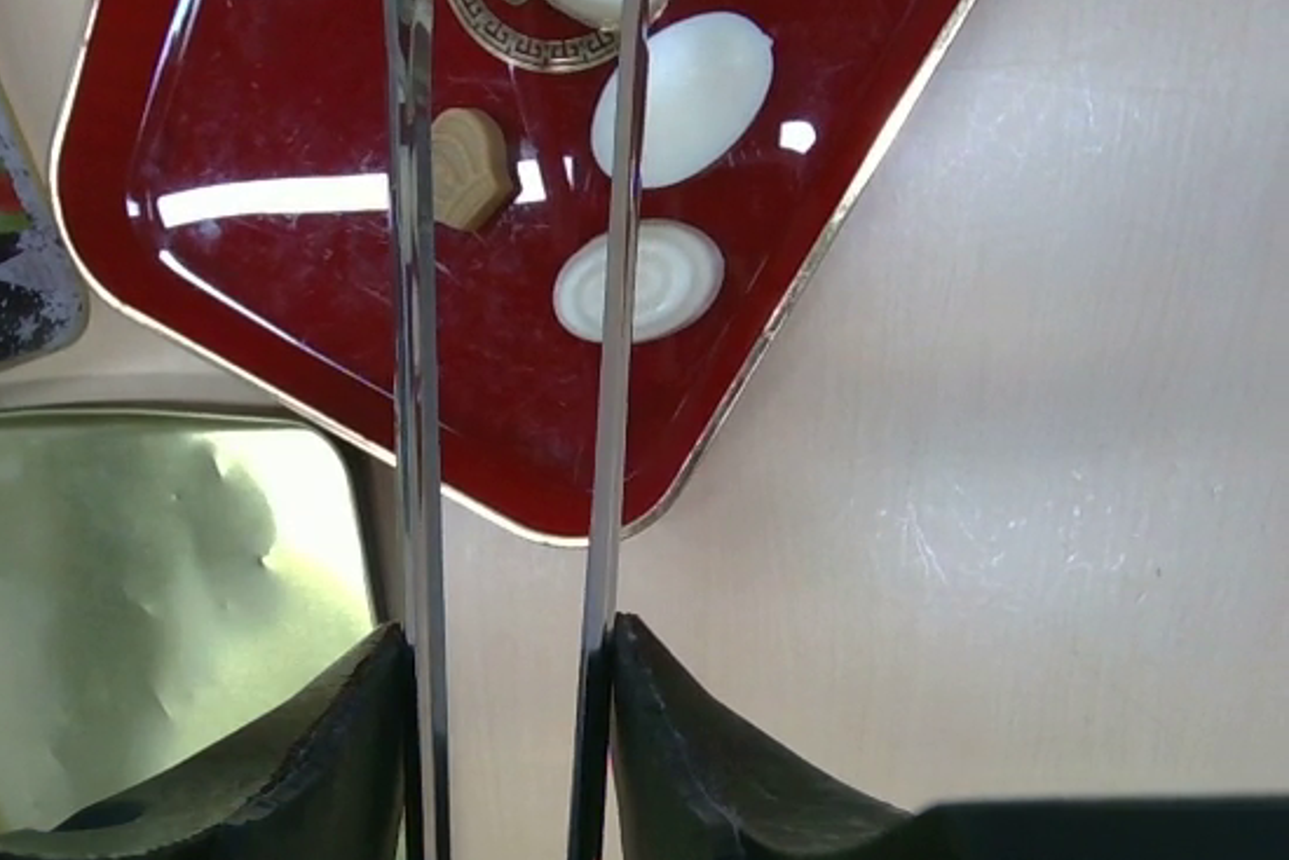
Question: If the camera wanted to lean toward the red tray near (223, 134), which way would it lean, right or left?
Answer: left

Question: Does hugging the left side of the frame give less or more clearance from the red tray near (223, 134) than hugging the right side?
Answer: less

